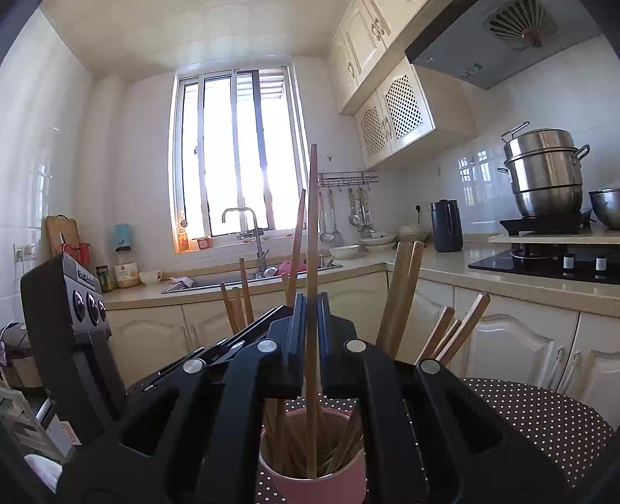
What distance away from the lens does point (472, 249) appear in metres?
0.863

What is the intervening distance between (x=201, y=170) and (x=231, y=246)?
1.914 ft

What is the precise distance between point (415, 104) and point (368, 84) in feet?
1.271

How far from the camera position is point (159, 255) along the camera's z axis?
4.194 ft

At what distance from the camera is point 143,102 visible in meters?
1.237

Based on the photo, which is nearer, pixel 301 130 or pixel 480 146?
pixel 480 146

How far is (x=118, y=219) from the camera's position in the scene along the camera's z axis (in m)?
1.191

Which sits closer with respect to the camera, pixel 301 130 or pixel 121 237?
pixel 121 237

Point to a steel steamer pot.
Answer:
(546, 175)

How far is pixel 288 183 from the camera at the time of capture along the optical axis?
1.604 meters

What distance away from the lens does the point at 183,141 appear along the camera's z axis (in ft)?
4.729

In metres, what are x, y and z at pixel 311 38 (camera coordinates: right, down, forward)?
(0.002, -1.499, 1.323)

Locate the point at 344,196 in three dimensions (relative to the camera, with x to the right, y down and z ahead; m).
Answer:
(0.221, -0.282, 1.568)

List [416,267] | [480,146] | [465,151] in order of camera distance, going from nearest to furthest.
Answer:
[416,267], [480,146], [465,151]

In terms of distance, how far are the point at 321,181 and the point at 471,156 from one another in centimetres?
94.9

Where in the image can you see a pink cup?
(322, 485)

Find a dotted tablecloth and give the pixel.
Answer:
(543, 419)

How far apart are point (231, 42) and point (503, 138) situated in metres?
1.769

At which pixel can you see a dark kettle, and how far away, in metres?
[446,225], 0.924 metres

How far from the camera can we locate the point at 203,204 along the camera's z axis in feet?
4.793

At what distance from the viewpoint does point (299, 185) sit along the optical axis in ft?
5.240
